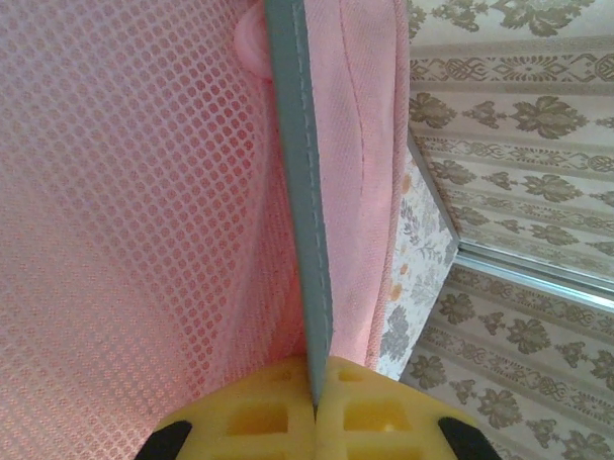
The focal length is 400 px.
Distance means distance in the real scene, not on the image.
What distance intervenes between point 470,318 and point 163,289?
31.44 inches

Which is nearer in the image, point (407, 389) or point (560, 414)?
point (407, 389)

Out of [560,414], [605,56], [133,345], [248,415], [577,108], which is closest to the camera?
[248,415]

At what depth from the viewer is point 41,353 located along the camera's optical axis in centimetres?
8.4

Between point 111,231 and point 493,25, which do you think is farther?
point 493,25

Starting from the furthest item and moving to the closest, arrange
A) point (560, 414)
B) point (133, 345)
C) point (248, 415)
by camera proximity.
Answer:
point (560, 414)
point (133, 345)
point (248, 415)

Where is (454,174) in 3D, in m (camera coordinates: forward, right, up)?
(0.608, 0.229, 0.086)

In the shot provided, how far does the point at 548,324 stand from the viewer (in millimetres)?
715

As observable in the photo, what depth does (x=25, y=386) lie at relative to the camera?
8.3cm

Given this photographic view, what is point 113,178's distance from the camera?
0.09 m

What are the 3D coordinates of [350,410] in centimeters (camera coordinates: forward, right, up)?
(7.0, 0.8, -3.2)

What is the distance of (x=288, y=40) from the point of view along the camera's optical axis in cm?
6.9

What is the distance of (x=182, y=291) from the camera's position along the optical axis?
0.10 metres

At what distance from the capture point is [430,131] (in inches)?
21.28

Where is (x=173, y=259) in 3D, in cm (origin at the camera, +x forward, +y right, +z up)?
(9.4, -3.2, -0.7)

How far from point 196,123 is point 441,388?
0.79 meters

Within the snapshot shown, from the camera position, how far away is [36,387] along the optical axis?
84 mm

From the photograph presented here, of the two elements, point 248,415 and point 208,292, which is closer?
point 248,415

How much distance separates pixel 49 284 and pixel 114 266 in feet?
0.04

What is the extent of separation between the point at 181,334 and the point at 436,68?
425 mm

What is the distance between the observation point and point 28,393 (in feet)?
0.27

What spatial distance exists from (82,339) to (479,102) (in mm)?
466

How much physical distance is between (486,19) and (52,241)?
0.39 meters
